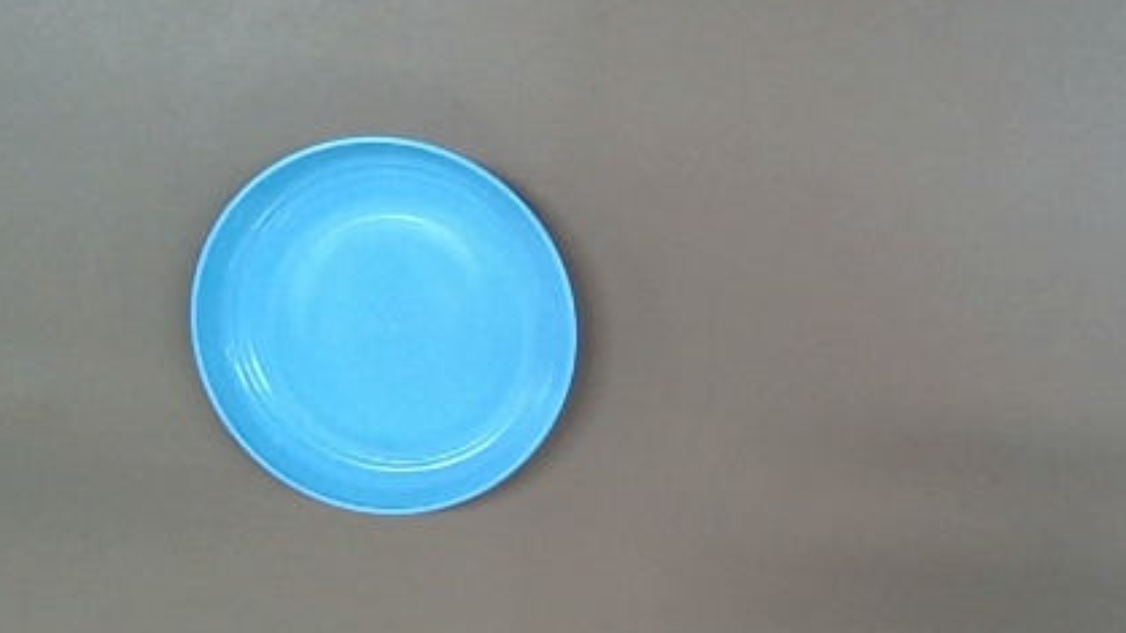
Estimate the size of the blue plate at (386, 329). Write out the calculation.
True size ≈ 19.8 cm
Edges: (192, 325), (575, 325)
Size in the image = 575 - 192 = 383 px
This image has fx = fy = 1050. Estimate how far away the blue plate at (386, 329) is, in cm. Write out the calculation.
Distance = focal length · true size / size in the image = 1050 · 19.8 / 383 = 54.3 cm
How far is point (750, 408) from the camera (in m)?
0.57
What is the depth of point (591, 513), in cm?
58.2
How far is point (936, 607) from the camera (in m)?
0.60
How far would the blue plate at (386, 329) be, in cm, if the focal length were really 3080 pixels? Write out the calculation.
Distance = focal length · true size / size in the image = 3080 · 19.8 / 383 = 159.2 cm
